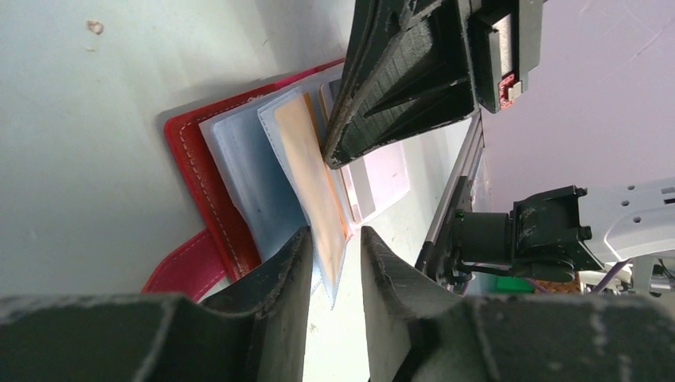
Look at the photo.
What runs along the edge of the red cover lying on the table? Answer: A line of stitching
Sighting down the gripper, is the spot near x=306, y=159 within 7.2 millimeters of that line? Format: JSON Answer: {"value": false}
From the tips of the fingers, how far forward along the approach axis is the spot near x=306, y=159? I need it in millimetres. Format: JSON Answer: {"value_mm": 34}
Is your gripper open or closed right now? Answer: My gripper is open, with a gap between its two black fingers.
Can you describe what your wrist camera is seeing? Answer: My black gripper fingers are near a red stitched cover with light blue and orange layers on a pale table, while another black robot gripper reaches in from above.
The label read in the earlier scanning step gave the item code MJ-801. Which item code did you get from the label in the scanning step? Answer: The item code from the label was MJ-801.
